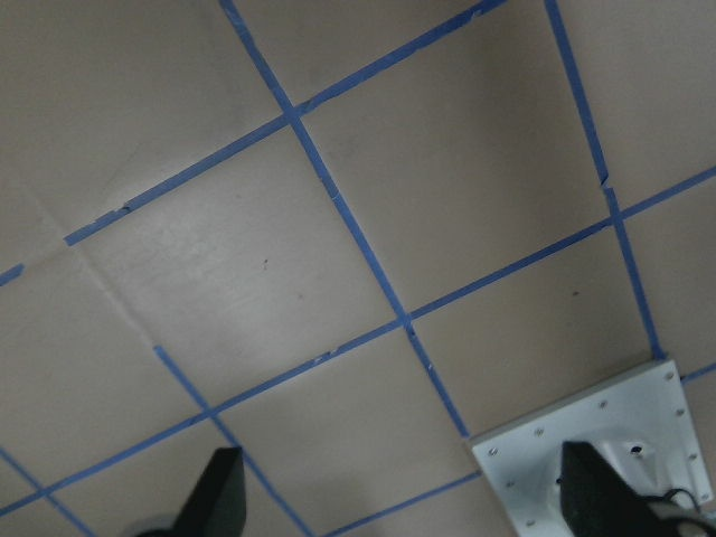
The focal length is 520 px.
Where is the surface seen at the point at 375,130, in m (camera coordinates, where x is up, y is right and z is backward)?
(0.126, 0.014, -0.473)

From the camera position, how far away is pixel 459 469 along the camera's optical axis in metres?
0.66

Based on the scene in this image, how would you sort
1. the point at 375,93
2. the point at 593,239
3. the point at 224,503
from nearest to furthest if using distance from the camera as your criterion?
the point at 224,503
the point at 375,93
the point at 593,239

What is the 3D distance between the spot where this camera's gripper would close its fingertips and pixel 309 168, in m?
0.36

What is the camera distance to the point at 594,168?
0.50 meters

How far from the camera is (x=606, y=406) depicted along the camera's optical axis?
61.7 cm

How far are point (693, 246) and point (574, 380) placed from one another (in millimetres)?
195

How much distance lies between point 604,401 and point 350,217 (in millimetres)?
377

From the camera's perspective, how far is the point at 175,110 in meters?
0.46

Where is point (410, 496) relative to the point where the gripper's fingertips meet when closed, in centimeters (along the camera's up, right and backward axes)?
(-23.6, 5.2, -51.2)

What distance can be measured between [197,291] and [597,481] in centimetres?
46.6

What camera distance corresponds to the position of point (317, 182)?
0.49m

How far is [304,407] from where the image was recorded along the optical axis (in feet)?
1.97

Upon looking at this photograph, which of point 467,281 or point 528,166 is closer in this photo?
point 528,166

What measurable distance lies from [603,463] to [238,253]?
43.2 cm

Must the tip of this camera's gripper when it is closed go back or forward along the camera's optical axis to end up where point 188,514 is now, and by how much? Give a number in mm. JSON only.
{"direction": "back", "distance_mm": 47}

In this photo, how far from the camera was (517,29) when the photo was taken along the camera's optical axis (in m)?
0.45

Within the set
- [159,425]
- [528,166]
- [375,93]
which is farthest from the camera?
[159,425]

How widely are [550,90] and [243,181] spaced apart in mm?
292

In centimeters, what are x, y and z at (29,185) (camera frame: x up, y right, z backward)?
(7.6, -30.3, -47.5)

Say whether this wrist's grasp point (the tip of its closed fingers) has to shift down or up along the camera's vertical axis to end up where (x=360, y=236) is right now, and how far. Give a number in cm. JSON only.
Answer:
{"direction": "up", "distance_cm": 8.9}

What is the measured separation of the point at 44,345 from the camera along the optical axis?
0.55 m

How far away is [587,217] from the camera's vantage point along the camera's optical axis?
0.52 metres

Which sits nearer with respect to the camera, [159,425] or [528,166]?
[528,166]

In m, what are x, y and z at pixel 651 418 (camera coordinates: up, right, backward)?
(-0.182, 0.353, -0.628)

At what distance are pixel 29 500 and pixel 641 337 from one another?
757 millimetres

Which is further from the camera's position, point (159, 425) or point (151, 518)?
point (151, 518)
